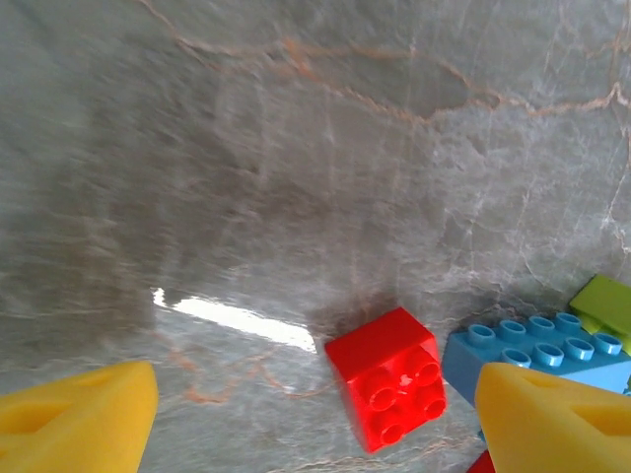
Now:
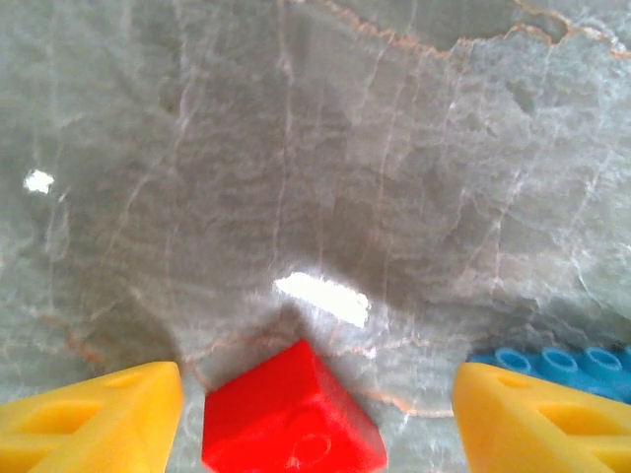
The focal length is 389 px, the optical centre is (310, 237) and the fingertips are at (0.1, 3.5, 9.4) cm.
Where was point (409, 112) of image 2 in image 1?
[408, 160]
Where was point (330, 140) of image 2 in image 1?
[359, 183]
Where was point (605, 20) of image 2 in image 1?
[521, 93]
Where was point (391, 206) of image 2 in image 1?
[400, 225]
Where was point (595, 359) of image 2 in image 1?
[537, 323]
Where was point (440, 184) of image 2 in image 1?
[430, 206]
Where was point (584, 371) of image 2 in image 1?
[530, 333]
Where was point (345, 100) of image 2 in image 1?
[368, 155]
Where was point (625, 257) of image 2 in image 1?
[553, 247]
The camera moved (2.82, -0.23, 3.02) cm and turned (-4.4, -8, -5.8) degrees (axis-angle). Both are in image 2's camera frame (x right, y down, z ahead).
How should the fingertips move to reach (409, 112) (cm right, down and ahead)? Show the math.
Match in image 1: (408, 160)
Lens distortion: small
With the camera's turn undone = (408, 160) rotated by (4.4, 8, 5.8) degrees = (480, 138)
Disparity in x = 480 - 409 = 71 px
Pixels from centre = 480 - 310 = 170 px
Depth = (focal length × move right - pixels from centre × move ahead) / disparity = (389 × 2.82 - 170 × 3.02) / 71 = (1096.98 - 513.4) / 71 = 583.58 / 71 = 8.2 cm
Right of the camera = (x - centre x) × depth / focal length = (409 - 310) × 8.2 / 389 = 2.1 cm
Down from the camera = (y - centre y) × depth / focal length = (112 - 237) × 8.2 / 389 = -2.6 cm
Offset = (right, down, depth) - fingertips = (2.1, -2.6, 8.2) - (0.1, 3.5, 9.4) = (2.0, -6.1, -1.2) cm
Between the fingers? no
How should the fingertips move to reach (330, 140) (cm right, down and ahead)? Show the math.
Match in image 1: (359, 183)
Lens distortion: small
With the camera's turn undone = (359, 183) rotated by (4.4, 8, 5.8) degrees = (424, 158)
Disparity in x = 424 - 330 = 94 px
Pixels from centre = 424 - 310 = 114 px
Depth = (focal length × move right - pixels from centre × move ahead) / disparity = (389 × 2.82 - 114 × 3.02) / 94 = (1096.98 - 344.28) / 94 = 752.7 / 94 = 8.0 cm
Right of the camera = (x - centre x) × depth / focal length = (330 - 310) × 8.0 / 389 = 0.4 cm
Down from the camera = (y - centre y) × depth / focal length = (140 - 237) × 8.0 / 389 = -2.0 cm
Offset = (right, down, depth) - fingertips = (0.4, -2.0, 8.0) - (0.1, 3.5, 9.4) = (0.3, -5.5, -1.4) cm
Between the fingers? no
